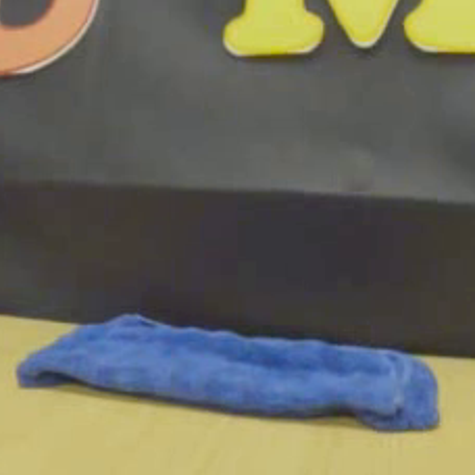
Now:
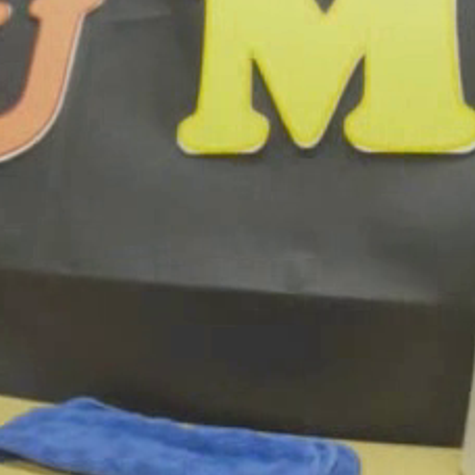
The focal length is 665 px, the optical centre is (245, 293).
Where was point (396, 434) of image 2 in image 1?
[463, 348]
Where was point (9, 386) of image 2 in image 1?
[40, 308]
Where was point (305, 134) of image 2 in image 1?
[362, 33]
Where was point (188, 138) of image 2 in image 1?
[236, 39]
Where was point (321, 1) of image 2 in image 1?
out of view
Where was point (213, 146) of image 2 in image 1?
[264, 47]
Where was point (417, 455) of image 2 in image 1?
out of view
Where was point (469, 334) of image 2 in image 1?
out of view
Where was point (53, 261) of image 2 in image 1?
[91, 174]
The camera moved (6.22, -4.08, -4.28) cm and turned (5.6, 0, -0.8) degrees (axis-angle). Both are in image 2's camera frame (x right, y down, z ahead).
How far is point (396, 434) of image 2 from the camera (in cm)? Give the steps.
Same point in image 1: (463, 348)
Lens distortion: too large to triangulate
Depth ≈ 70.1 cm
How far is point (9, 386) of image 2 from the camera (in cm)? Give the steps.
Same point in image 1: (40, 308)
Lens distortion: too large to triangulate
Depth ≈ 84.8 cm
